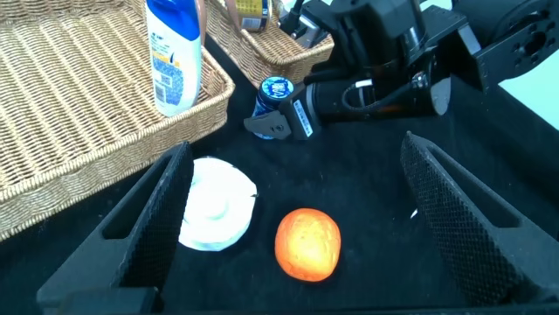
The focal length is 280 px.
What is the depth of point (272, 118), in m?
0.31
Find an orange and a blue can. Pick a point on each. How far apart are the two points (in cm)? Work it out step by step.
Orange: at (307, 236), depth ≈ 28.3 cm
Blue can: at (276, 87), depth ≈ 36.0 cm
Gap across the image ≈ 17.2 cm
Depth gap = 36.0 − 28.3 = 7.7 cm
Distance = √(gap across the image² + depth gap²) = √(17.2² + 7.7²) = 18.8 cm
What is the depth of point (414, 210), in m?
0.41
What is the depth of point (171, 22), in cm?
27.1
